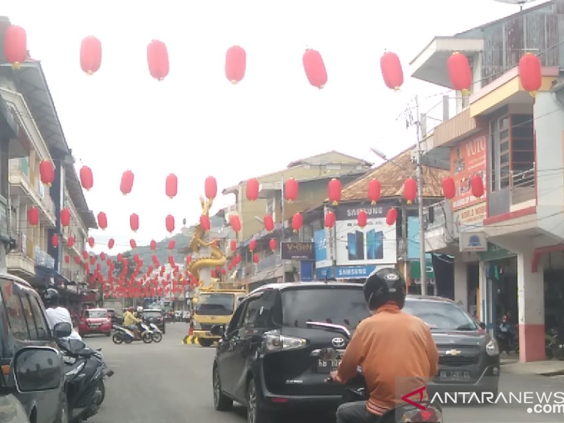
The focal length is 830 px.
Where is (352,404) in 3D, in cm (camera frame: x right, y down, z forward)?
(40, 111, 477)

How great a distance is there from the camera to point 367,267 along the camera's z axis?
42004 mm

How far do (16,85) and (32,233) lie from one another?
8768 mm

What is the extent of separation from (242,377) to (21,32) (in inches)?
255

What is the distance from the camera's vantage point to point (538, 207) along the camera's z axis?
20.2m

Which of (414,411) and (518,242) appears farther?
(518,242)

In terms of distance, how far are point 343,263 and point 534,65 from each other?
94.9ft

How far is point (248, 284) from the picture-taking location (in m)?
70.0

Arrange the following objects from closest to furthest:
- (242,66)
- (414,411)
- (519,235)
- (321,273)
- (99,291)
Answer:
(414,411) < (242,66) < (519,235) < (321,273) < (99,291)

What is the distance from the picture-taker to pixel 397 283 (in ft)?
15.6

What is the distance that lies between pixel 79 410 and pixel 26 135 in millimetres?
21790

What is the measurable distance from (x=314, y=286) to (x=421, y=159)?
20270 mm

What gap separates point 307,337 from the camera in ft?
29.4

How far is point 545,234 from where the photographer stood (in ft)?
66.8

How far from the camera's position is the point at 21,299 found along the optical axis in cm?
724

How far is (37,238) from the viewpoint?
41.6 m

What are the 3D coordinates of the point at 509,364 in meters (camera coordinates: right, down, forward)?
(6.05, 4.07, 22.15)

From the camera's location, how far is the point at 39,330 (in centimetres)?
788

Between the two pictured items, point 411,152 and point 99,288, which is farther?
point 99,288

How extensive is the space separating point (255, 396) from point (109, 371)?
3761mm

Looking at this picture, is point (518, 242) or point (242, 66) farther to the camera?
point (518, 242)

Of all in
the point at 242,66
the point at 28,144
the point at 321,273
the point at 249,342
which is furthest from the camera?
the point at 321,273

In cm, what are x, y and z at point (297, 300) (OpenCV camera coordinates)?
(18, 101, 939)
